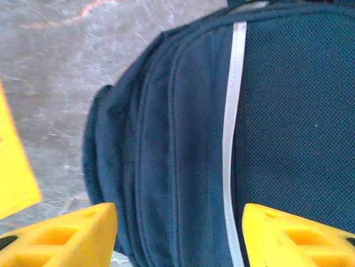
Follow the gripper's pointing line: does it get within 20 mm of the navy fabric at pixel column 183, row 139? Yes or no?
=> Yes.
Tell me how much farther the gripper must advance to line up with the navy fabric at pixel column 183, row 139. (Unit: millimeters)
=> 83 mm.
